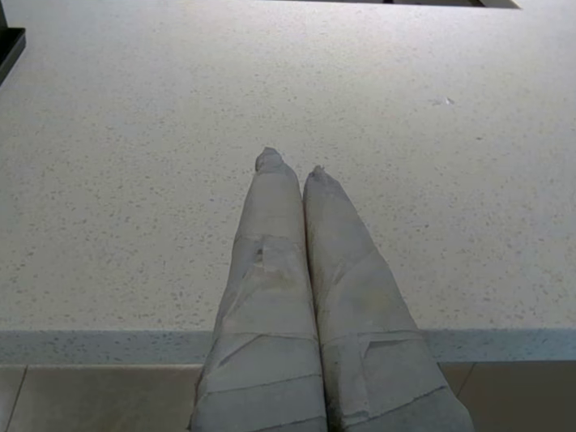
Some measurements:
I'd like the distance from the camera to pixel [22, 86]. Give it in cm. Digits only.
53.4
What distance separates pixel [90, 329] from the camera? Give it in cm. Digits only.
31.9
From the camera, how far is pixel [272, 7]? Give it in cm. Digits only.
75.0
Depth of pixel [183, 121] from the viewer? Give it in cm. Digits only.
50.6
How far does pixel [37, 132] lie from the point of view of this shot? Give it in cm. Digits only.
47.4
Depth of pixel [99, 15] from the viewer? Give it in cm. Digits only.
68.4
